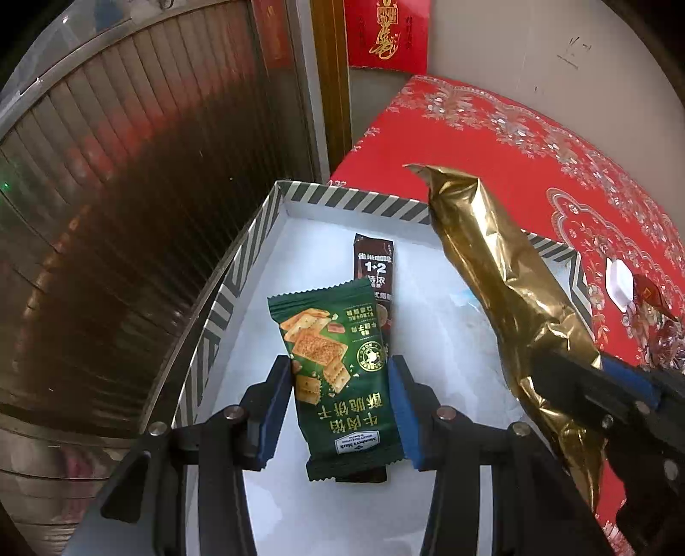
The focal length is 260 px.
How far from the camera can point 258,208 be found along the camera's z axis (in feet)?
1.58

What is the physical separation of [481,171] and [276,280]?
0.23 metres

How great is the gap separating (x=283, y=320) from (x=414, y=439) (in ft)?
0.26

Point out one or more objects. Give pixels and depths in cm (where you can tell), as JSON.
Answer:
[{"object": "brown wooden post", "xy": [332, 86], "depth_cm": 43.6}, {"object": "pale grey plastered wall", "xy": [534, 64]}, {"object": "dark ribbed metal shutter", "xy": [150, 192], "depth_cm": 24.3}]

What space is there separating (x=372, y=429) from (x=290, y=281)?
103 millimetres

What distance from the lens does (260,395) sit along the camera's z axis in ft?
0.29

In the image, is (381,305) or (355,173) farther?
(355,173)

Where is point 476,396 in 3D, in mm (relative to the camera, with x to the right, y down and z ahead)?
(81, 59, 130)

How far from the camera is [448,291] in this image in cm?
15.9

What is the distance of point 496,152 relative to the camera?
0.770 feet

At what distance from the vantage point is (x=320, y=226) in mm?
183

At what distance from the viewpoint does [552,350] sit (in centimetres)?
6.9

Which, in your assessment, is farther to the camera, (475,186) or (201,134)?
(201,134)

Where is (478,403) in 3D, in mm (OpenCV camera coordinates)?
(81, 64, 128)

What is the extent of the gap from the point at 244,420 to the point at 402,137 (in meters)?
0.29

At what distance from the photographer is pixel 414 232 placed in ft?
0.55

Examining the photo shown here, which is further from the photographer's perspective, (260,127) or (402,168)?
(260,127)

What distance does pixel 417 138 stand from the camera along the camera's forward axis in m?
0.24
